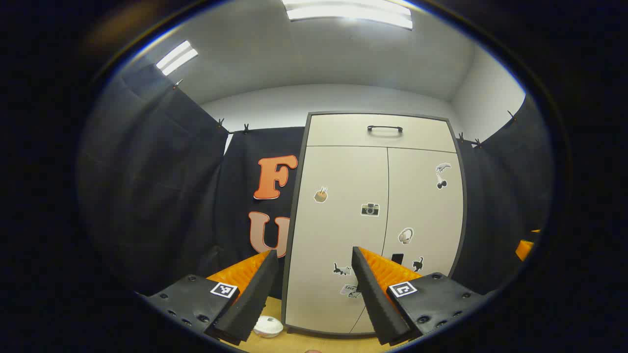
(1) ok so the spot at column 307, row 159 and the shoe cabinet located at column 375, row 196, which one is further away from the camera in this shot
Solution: the spot at column 307, row 159
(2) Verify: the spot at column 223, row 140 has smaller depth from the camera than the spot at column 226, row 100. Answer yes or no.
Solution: yes
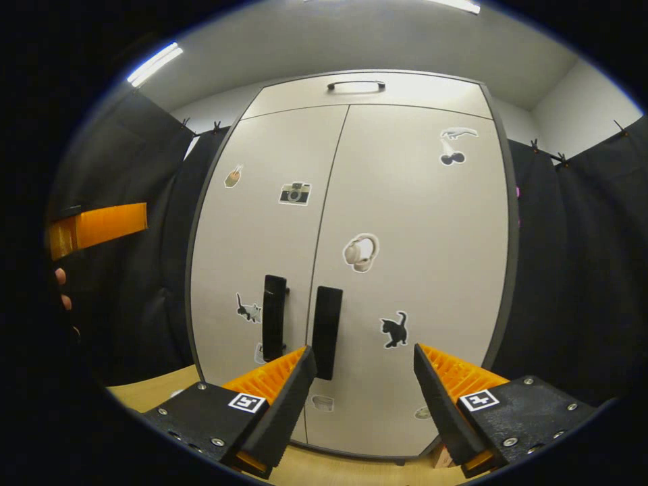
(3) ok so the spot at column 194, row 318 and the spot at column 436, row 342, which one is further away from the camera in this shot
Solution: the spot at column 194, row 318
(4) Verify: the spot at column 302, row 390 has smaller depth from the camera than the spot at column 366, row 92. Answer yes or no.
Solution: yes
